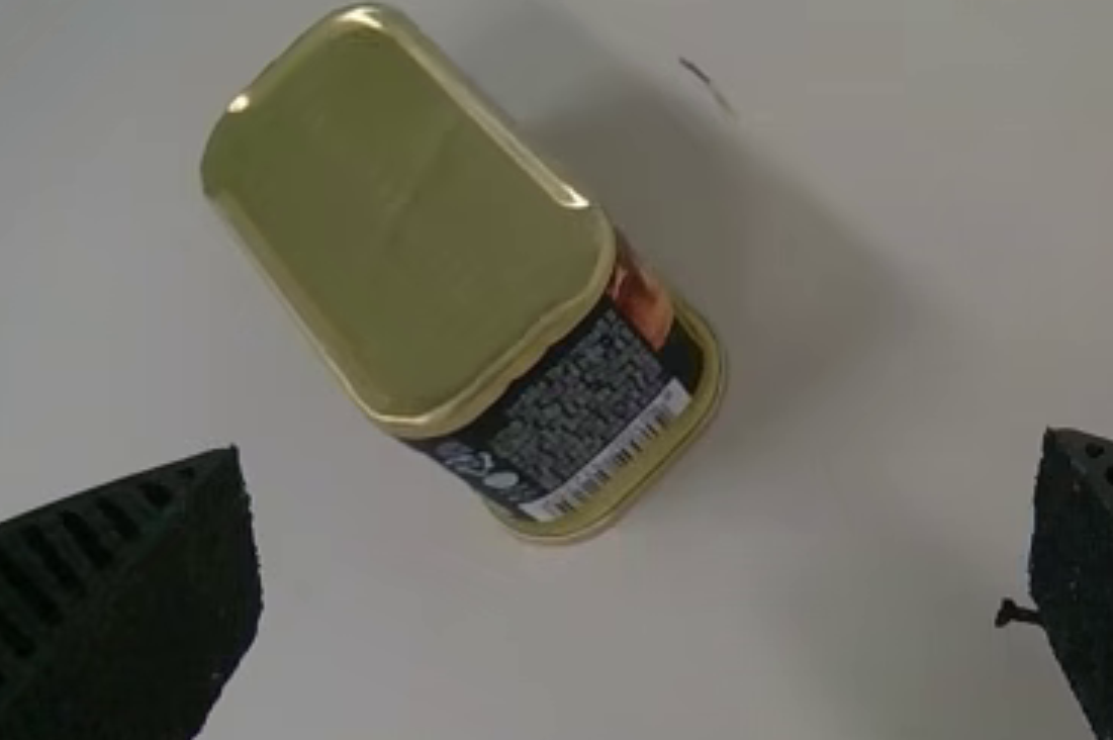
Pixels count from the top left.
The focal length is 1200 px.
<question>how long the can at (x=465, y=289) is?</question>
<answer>4.3 inches</answer>
